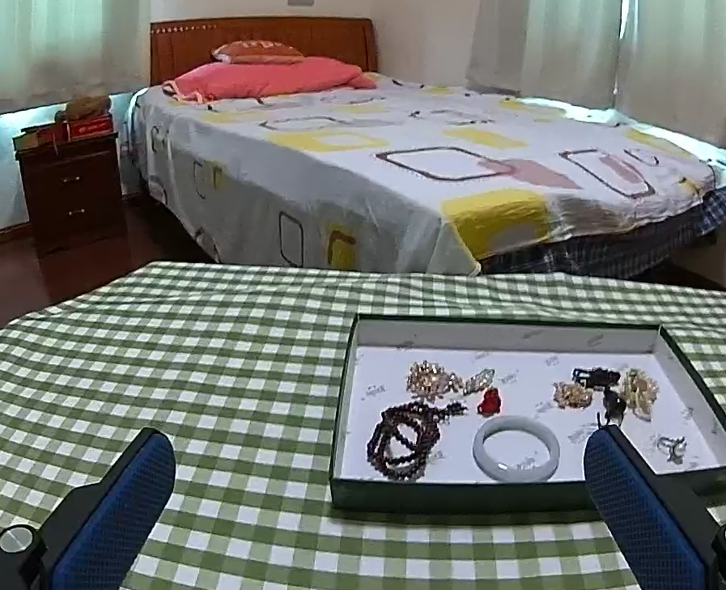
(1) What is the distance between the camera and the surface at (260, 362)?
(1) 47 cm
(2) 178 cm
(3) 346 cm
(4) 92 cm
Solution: (1)
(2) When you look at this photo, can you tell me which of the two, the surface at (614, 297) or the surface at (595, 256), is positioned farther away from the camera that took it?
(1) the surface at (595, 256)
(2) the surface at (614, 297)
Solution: (1)
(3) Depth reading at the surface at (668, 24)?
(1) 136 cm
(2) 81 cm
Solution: (1)
